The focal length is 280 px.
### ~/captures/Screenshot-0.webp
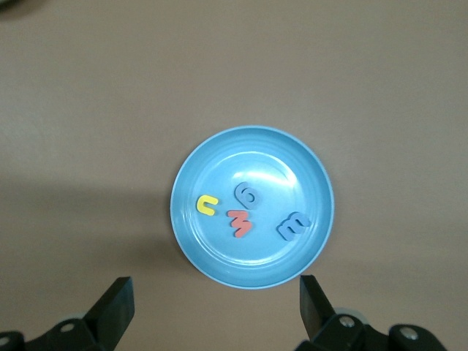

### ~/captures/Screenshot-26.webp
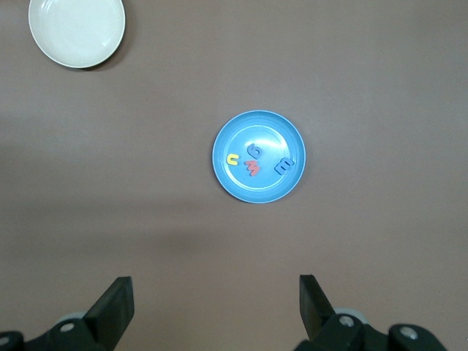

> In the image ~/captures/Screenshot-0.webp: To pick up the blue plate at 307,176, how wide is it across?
That'd be about 0.198 metres.
